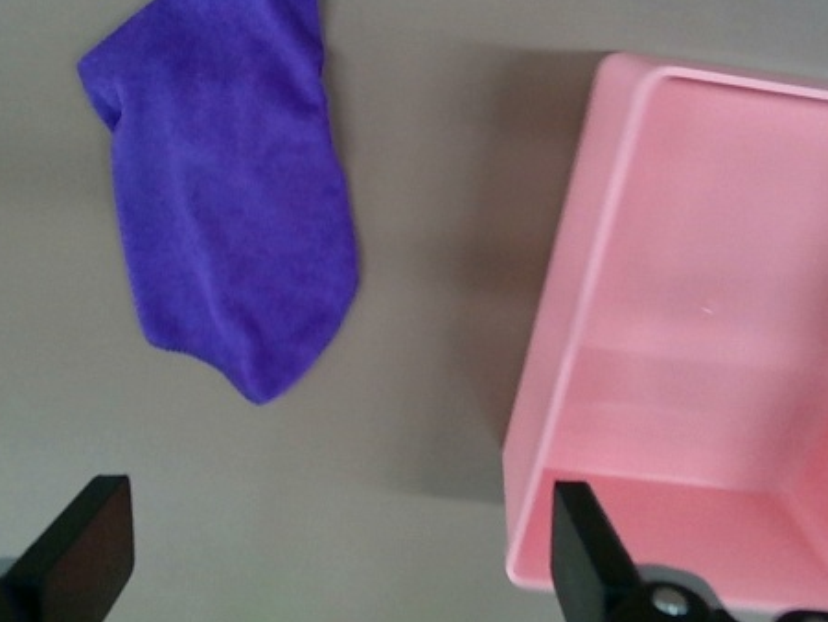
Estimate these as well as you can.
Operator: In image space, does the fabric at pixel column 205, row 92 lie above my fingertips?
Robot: yes
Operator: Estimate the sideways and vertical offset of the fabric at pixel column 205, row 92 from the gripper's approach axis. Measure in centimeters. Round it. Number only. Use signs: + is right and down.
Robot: -9, -11
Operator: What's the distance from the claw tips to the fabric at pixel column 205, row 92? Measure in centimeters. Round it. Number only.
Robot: 29
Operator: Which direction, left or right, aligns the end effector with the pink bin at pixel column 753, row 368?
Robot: right
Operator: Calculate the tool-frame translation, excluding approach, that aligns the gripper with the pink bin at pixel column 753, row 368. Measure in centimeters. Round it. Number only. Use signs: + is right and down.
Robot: 26, 7
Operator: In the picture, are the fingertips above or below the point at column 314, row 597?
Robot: above
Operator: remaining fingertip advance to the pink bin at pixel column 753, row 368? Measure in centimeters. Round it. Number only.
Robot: 31
